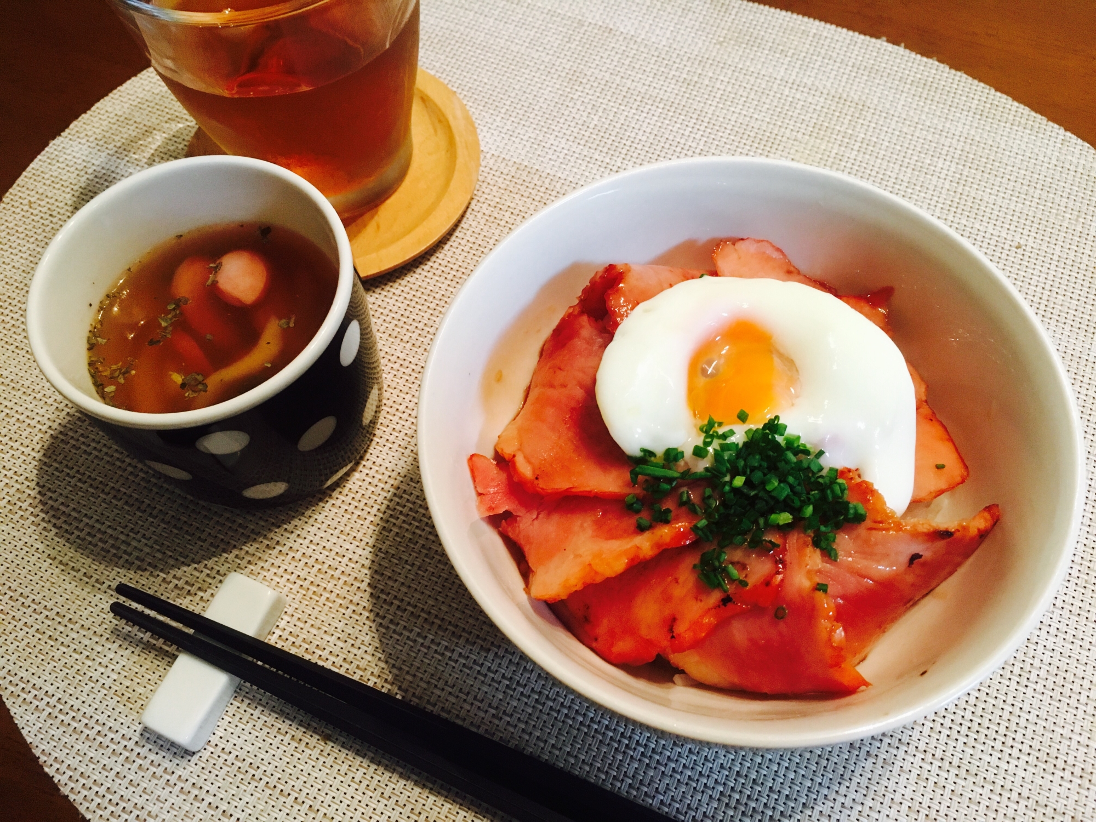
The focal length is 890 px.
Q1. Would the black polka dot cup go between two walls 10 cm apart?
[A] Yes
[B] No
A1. [A] Yes

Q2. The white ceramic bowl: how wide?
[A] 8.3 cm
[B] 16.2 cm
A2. [B] 16.2 cm

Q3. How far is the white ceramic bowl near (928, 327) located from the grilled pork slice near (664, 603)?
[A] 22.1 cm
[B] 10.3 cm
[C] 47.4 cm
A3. [B] 10.3 cm

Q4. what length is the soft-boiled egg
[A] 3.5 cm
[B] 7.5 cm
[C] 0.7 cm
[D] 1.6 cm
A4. [B] 7.5 cm

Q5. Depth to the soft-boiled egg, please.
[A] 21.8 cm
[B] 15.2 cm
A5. [A] 21.8 cm

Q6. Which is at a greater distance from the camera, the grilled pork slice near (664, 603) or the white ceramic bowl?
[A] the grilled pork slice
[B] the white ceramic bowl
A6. [B] the white ceramic bowl

